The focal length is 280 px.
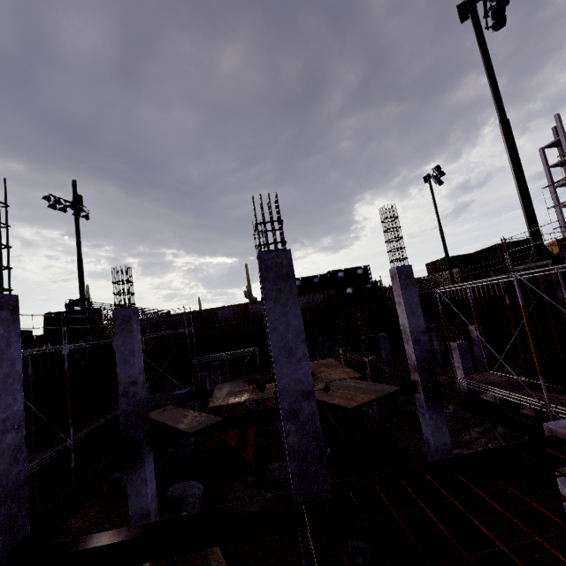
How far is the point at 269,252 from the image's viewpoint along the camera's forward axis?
4.98m

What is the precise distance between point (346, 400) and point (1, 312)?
8.77 meters

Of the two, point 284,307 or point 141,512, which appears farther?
point 141,512

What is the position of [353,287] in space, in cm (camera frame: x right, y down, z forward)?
(944, 65, 3800)

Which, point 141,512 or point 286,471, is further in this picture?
point 286,471

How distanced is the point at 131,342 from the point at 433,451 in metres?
10.9

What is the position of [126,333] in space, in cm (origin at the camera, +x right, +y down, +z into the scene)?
(-521, 169, 940)

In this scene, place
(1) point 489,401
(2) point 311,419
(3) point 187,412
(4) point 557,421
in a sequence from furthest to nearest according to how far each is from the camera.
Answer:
1. (3) point 187,412
2. (1) point 489,401
3. (4) point 557,421
4. (2) point 311,419

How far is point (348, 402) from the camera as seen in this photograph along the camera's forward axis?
8.91 metres

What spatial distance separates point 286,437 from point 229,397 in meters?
7.83

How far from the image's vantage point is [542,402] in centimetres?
848

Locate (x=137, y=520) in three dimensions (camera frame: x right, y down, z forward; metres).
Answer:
(-4.47, 7.30, 8.70)

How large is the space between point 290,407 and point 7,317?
5.09 meters

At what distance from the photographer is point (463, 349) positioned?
15.2m

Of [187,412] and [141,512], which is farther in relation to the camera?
[187,412]

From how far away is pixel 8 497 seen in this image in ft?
14.5

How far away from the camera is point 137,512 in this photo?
873cm

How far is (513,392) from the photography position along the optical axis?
9.78 m

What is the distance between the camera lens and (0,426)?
4469 millimetres

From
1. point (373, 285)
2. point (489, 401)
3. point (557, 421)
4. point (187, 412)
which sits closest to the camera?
point (557, 421)

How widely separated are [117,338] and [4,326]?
474 cm

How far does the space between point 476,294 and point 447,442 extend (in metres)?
17.8

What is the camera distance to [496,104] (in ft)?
36.4
